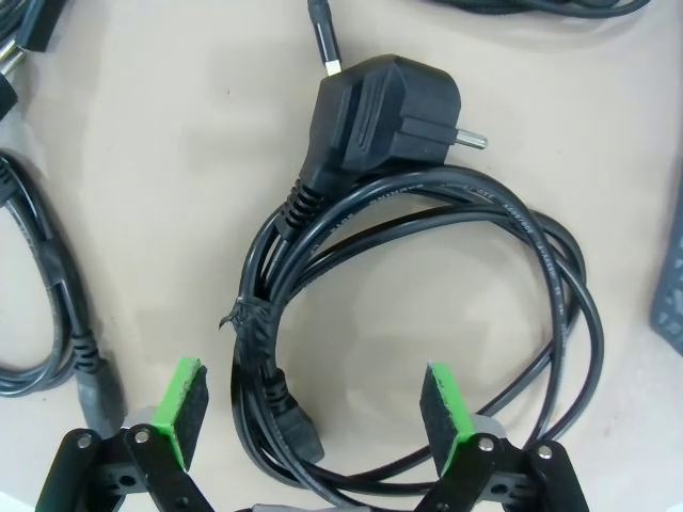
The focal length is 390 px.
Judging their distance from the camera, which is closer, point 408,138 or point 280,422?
point 408,138

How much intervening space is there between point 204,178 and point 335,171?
0.057 meters

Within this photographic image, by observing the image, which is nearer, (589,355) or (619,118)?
(619,118)

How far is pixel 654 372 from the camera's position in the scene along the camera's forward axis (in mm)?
180

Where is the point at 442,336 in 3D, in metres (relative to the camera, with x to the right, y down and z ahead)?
(0.043, 0.031, 0.162)

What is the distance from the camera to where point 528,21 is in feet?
0.388

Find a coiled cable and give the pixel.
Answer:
[502, 208]

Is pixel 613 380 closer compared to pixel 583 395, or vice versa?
pixel 583 395

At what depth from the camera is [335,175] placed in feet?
0.359

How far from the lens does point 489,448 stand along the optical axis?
8.5 cm

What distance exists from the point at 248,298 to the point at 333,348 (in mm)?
53

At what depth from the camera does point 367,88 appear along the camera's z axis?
98 mm

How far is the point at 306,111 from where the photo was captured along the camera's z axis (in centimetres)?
13.0

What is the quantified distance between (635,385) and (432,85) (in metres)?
0.217

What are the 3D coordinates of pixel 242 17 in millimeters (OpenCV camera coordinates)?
(-36, -89, 117)

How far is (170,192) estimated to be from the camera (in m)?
0.137

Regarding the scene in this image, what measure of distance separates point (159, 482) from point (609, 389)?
0.748 ft

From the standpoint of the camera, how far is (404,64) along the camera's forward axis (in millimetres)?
98
